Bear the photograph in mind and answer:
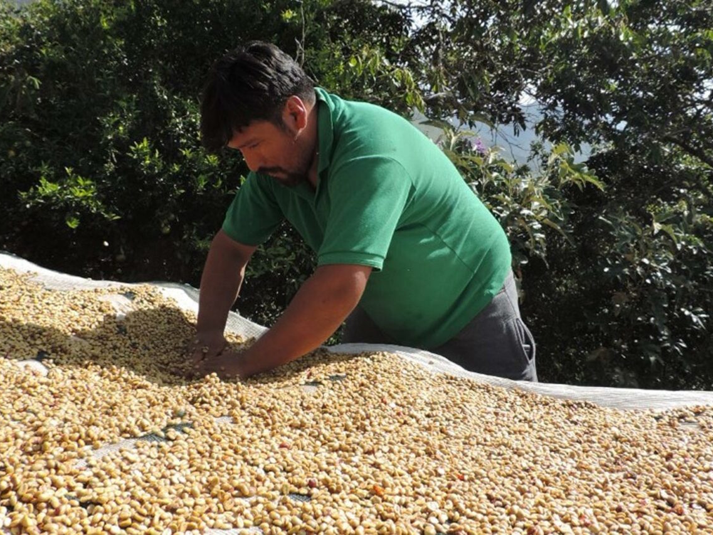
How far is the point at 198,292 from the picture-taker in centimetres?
328

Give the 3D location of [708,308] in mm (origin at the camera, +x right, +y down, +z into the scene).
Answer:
(2371, 279, 4456)

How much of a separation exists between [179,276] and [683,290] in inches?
128

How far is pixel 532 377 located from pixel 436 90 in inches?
97.4

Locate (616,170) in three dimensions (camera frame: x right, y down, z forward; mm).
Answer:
(2118, -786, 5376)

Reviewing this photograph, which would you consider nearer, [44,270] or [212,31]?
[44,270]

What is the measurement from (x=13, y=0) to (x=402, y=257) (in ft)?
16.2

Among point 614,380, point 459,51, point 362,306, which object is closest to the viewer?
point 362,306

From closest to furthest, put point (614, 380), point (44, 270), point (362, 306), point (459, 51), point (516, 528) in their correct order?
point (516, 528)
point (362, 306)
point (44, 270)
point (614, 380)
point (459, 51)

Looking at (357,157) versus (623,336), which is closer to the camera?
(357,157)

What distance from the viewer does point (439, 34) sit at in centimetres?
493

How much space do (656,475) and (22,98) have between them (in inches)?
167

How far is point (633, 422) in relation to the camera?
2.06 m

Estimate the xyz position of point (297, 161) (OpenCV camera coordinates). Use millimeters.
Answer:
(-203, -364, 2265)

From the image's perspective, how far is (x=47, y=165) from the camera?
4043mm

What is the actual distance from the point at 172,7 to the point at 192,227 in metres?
1.46

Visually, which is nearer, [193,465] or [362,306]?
[193,465]

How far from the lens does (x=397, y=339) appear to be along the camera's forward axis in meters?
2.79

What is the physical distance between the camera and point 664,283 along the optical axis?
4.03 metres

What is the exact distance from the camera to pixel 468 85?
483 cm

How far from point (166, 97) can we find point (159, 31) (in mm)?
587

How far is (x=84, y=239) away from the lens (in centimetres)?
427

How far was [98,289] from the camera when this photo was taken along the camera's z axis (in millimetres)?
3026
